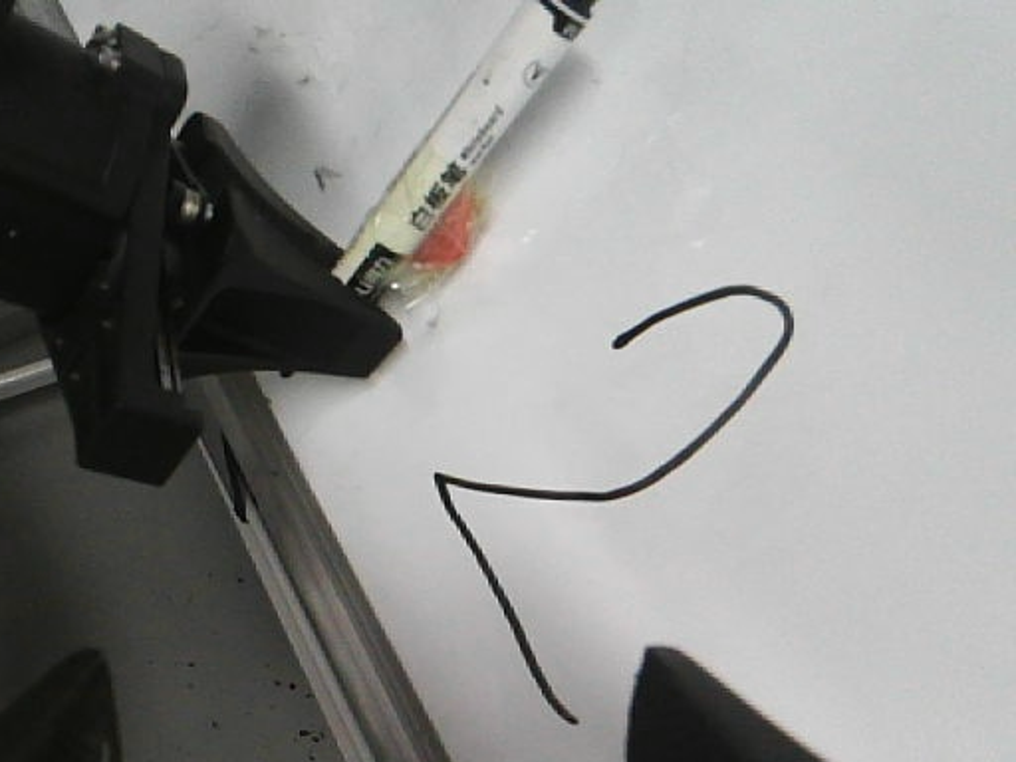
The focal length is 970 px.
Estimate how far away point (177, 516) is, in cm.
126.2
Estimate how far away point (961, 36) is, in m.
0.20
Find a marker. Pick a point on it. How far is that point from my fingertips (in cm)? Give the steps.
Where the fingertips would meet: pixel (394, 719), depth ≈ 11.7 cm
Marker: pixel (554, 34), depth ≈ 23.5 cm
Forward = object depth − fingertip depth = 23.5 − 11.7 = 11.8 cm
Right of the fingertips ≈ 3.9 cm
Down from the fingertips ≈ -13.3 cm
Distance = √(forward² + right² + down²) = √(11.8² + 3.9² + (-13.3)²) = 18.2 cm
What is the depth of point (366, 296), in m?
0.27
